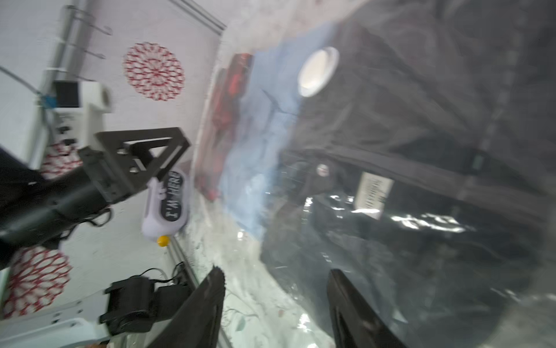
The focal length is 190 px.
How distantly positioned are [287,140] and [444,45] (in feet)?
0.61

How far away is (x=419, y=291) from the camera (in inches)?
5.67

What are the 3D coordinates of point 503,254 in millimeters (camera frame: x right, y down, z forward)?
(138, 47, 117)

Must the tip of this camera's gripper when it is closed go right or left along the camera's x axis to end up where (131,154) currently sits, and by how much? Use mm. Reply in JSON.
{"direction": "left", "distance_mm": 162}

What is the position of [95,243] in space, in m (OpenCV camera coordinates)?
(-0.558, 0.212, 0.602)

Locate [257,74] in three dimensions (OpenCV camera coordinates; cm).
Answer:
(-3.9, -19.2, 41.6)

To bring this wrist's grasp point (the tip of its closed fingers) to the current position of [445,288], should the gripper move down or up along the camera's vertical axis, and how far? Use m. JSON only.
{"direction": "down", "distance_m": 0.025}

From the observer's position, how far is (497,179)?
123 mm

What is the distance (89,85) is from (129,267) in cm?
65.2

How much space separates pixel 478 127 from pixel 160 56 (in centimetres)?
81.1

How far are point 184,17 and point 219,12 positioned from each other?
123mm

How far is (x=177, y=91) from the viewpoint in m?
0.69

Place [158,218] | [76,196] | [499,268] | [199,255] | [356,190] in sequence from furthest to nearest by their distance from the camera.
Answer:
[158,218], [199,255], [76,196], [356,190], [499,268]

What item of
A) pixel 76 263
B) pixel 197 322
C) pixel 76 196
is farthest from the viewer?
pixel 76 263

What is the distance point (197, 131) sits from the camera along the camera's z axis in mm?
746

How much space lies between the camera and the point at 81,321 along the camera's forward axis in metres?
0.33

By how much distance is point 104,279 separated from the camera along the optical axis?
2.042ft

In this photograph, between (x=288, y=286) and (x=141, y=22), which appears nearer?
(x=288, y=286)

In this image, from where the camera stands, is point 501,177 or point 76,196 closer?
point 501,177

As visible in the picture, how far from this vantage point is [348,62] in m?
0.23

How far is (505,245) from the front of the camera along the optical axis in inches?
4.61

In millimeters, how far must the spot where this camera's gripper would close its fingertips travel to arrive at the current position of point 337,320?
30

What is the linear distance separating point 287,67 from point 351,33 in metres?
0.12

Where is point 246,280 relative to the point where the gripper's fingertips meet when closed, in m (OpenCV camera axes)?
(-0.048, 0.114, 0.215)

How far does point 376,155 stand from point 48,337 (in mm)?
552

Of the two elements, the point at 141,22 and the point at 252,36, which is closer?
the point at 252,36

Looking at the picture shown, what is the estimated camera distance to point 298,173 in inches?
10.25
